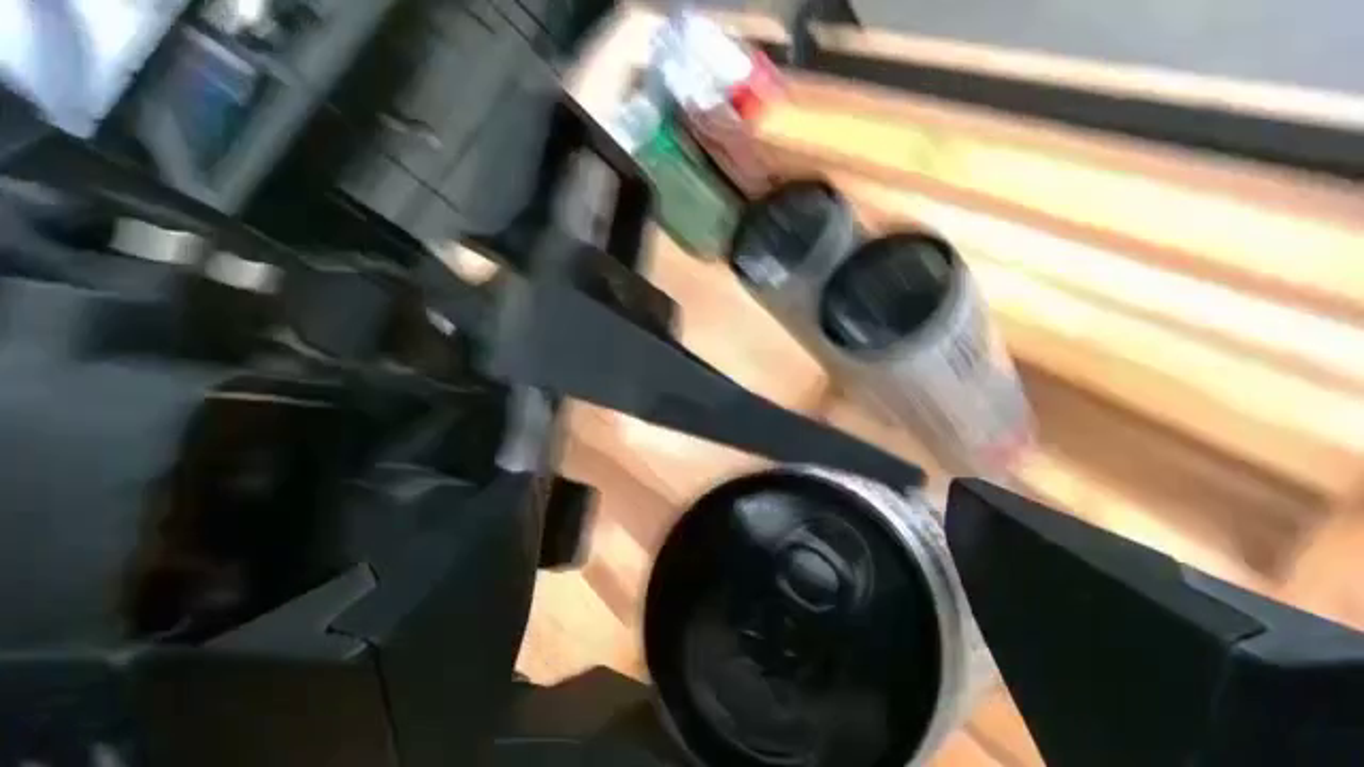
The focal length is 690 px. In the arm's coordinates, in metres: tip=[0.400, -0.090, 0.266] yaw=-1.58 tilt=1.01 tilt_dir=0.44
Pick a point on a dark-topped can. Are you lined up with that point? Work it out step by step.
Dark-topped can: pixel (800, 621)
Spot straight below the gripper: (813, 528)
Gap right in the picture ≈ -0.006 m
Gap up in the picture ≈ -0.014 m
Picture right, in the arm's axes = (cos(yaw), sin(yaw)) = (cos(-1.58), sin(-1.58)) = (-0.009, -1.000)
Picture up, in the arm's axes = (-sin(yaw), cos(yaw)) = (1.000, -0.009)
Move = gap right × picture right + gap up × picture up = -0.006 × (-0.009, -1.000) + (-0.014) × (1.000, -0.009) = (-0.014, 0.006) m
Target = tip + move = (0.400, -0.090) + (-0.014, 0.006) = (0.386, -0.084) m
Length of the move = √((-0.014)² + 0.006²) = 0.015 m
Lined up (within 0.02 m)? 0.015 < 0.02, so yes
